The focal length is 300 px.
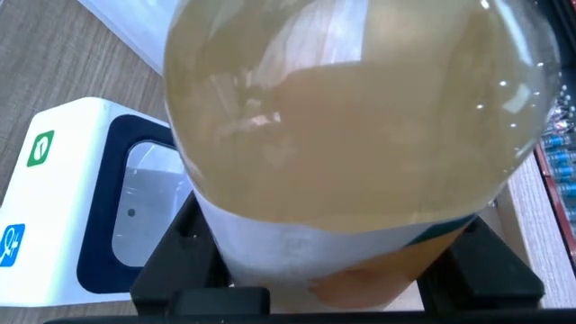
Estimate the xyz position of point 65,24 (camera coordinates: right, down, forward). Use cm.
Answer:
(-14.2, -8.7, 18.4)

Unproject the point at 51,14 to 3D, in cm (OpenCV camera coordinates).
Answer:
(-14.5, -9.0, 17.8)

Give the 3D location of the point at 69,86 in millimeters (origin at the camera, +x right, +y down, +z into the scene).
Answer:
(-135, -46, 179)

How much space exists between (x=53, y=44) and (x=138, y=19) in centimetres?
5.2

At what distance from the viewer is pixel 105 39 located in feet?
0.68

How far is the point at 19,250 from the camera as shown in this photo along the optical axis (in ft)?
0.43

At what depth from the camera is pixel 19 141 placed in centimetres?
15.4

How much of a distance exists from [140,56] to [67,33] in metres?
0.05

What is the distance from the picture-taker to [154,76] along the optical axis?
0.784 ft

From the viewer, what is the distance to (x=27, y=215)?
0.13m

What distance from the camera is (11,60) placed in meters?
0.15

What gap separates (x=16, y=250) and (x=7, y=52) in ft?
0.34

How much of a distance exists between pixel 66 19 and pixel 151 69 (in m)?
0.06

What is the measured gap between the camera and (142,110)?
224mm

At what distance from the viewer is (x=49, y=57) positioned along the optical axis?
0.17 meters

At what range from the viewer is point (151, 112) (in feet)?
0.75
